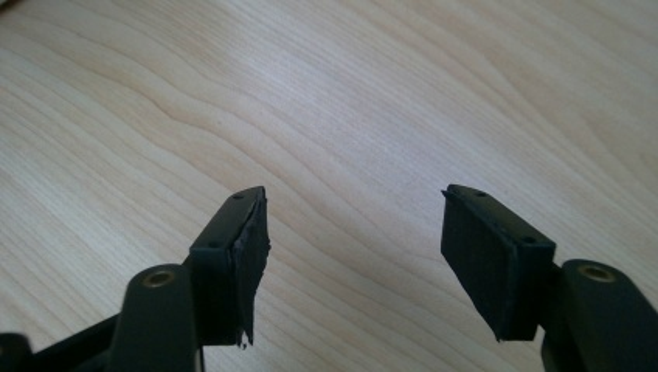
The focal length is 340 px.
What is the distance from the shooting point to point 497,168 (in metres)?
0.16

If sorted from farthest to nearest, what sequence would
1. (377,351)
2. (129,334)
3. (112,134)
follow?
(112,134), (377,351), (129,334)

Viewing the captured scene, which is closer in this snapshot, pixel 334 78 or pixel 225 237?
pixel 225 237

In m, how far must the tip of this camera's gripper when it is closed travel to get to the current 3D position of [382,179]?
0.05

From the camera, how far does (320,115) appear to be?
167 millimetres

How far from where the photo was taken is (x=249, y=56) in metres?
0.17

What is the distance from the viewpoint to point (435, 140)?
165 millimetres

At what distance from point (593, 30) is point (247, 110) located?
0.624 feet

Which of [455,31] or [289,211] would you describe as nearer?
[289,211]

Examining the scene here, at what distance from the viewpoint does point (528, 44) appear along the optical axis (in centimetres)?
17.9

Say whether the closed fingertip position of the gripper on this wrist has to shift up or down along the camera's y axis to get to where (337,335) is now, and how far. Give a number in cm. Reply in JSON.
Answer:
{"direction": "down", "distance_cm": 5.8}

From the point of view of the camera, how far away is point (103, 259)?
15.0cm

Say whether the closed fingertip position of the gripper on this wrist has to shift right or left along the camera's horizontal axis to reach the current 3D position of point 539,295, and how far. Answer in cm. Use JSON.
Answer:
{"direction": "right", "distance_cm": 3.5}

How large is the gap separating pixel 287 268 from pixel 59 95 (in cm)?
14.4

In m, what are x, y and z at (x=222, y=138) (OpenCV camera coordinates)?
(-0.051, -0.023, 0.164)

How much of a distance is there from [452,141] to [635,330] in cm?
12.3

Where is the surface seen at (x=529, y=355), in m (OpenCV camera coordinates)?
(0.087, 0.073, 0.144)

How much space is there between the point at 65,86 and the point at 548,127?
24.4 centimetres

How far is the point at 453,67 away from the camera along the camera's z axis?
0.574ft

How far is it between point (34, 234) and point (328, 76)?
0.15m

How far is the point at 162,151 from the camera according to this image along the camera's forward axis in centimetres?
16.2

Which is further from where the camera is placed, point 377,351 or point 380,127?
point 380,127

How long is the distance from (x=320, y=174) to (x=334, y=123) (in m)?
0.03

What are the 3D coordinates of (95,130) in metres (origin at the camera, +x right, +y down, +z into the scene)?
(-0.114, -0.027, 0.164)

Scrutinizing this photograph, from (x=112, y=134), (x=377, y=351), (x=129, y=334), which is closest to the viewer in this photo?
(x=129, y=334)

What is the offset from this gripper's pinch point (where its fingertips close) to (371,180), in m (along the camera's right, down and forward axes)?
(0.012, -0.009, 0.048)

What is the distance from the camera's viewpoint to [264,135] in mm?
164
